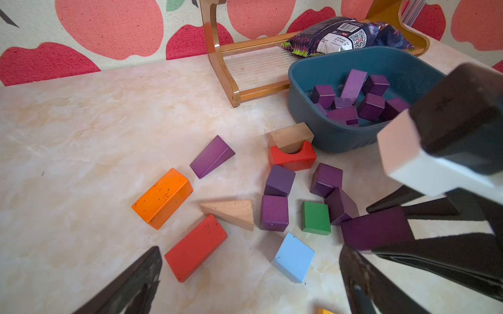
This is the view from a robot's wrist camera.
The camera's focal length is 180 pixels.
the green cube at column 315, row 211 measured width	0.031 m.
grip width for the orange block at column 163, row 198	0.038 m.
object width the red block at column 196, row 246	0.031 m.
